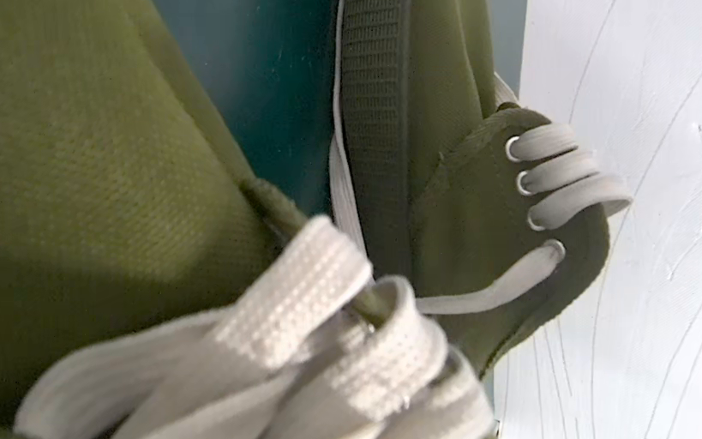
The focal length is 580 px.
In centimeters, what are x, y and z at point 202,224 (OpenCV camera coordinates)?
(-2.5, 0.1, 9.4)

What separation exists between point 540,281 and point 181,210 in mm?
153

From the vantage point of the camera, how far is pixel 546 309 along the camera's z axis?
214mm

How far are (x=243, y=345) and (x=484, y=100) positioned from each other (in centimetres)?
19.2

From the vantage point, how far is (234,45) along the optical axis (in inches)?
6.49

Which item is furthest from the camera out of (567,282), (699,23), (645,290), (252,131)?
(645,290)

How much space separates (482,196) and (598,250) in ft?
0.133

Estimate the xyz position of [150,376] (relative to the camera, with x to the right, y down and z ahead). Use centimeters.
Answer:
(-2.9, 2.1, 7.9)

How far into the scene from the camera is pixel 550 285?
211mm

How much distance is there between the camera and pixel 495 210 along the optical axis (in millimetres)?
211

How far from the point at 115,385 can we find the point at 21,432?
13mm

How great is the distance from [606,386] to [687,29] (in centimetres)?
34.0

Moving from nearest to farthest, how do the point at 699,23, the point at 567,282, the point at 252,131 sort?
the point at 252,131 → the point at 567,282 → the point at 699,23

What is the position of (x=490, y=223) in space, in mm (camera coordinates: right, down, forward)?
(47, 1, 212)

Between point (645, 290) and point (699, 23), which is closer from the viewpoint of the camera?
point (699, 23)

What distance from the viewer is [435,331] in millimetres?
96

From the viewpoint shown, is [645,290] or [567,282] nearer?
[567,282]

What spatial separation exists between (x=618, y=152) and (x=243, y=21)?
1.724 ft

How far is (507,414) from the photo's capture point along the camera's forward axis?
70.5 cm

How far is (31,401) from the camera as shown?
0.075 m

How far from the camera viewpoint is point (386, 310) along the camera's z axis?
0.301ft

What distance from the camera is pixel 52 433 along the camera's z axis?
0.244ft
